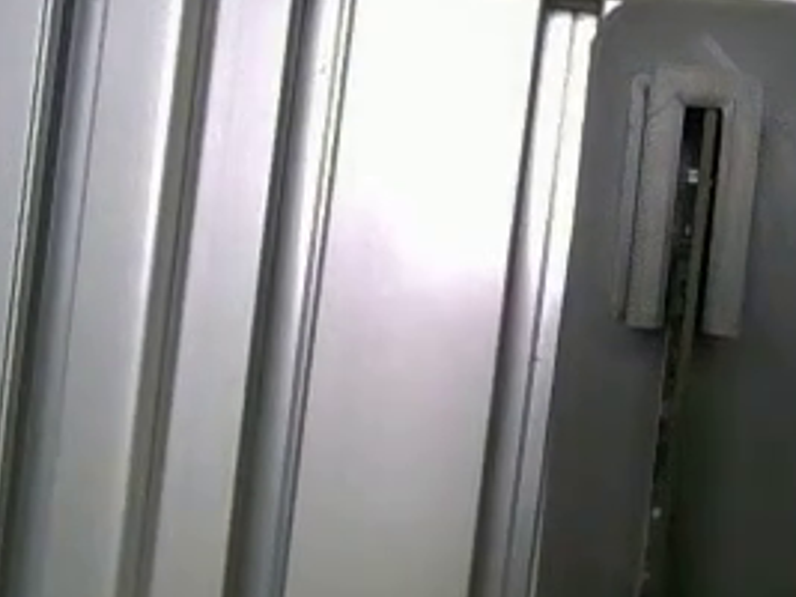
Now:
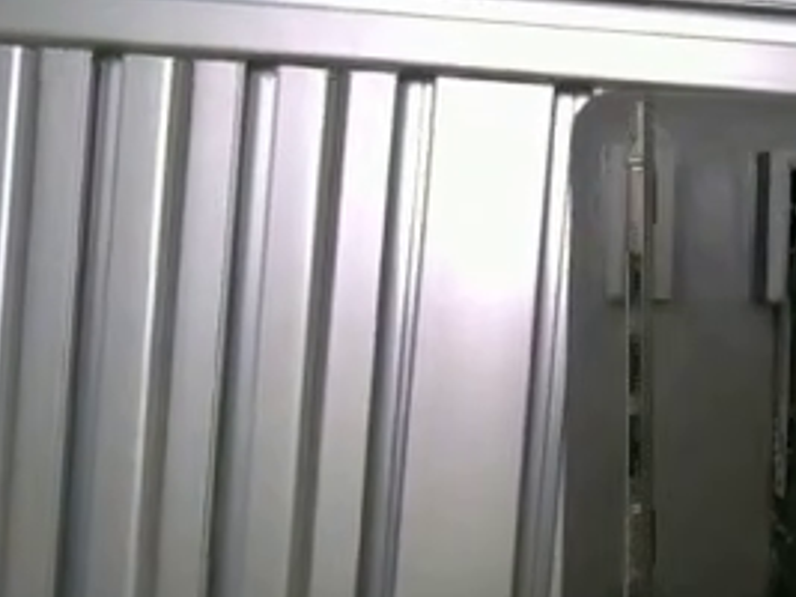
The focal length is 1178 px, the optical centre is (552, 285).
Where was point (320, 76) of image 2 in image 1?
out of view
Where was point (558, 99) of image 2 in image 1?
[550, 14]
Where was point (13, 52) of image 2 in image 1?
out of view
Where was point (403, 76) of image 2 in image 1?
out of view
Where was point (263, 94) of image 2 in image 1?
out of view
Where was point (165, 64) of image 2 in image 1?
out of view
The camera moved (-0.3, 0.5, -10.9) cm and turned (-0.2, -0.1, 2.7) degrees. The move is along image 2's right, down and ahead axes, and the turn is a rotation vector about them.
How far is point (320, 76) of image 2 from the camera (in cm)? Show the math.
Same point in image 1: out of view, so can't triangulate
Depth by eye ≈ 29.6 cm
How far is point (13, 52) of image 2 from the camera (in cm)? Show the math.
Same point in image 1: out of view, so can't triangulate
Depth by eye ≈ 29.8 cm
